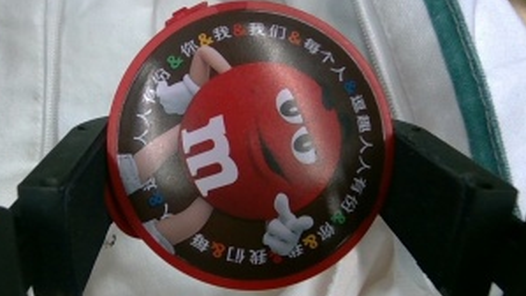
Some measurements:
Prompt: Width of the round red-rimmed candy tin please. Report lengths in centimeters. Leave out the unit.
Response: 5.7

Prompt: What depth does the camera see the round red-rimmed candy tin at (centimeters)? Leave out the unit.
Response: 7.3

